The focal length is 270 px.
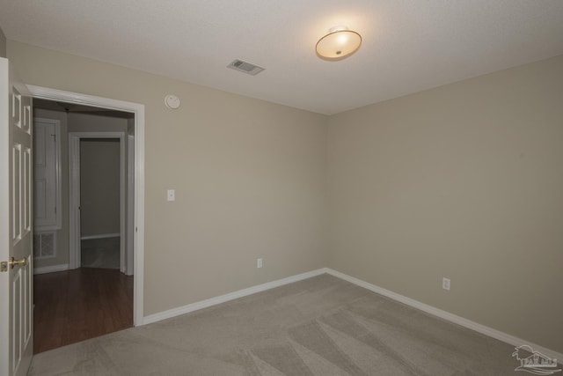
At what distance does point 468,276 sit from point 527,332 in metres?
0.58

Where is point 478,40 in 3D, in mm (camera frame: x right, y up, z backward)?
(1443, 1085, -1979)

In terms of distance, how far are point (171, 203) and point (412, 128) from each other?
113 inches

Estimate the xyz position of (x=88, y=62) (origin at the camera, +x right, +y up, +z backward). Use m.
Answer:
(-1.71, 1.11, -2.38)

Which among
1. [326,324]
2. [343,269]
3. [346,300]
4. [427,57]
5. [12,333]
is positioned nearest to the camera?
[12,333]

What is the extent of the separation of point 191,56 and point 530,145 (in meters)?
3.04

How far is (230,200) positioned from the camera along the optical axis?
3266 mm

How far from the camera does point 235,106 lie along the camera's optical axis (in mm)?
3258

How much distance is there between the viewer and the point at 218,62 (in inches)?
94.7

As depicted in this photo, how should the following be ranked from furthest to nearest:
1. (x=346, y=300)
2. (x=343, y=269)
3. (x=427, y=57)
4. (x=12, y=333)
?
(x=343, y=269) → (x=346, y=300) → (x=427, y=57) → (x=12, y=333)

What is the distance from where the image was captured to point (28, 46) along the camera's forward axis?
2148mm

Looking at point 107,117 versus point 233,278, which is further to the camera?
point 107,117

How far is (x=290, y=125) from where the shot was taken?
3820 mm

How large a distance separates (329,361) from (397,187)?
2.11 metres

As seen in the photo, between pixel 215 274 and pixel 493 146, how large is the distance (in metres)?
3.19

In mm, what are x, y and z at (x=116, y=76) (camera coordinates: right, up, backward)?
(-1541, 1044, -2518)

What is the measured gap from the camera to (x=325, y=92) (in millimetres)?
3150

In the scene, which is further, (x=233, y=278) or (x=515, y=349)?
(x=233, y=278)

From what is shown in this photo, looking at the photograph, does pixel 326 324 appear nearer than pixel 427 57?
No

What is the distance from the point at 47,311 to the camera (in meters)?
2.94

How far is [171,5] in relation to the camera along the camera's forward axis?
1.64 metres

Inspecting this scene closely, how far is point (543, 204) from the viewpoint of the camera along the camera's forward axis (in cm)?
228

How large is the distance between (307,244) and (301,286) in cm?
63
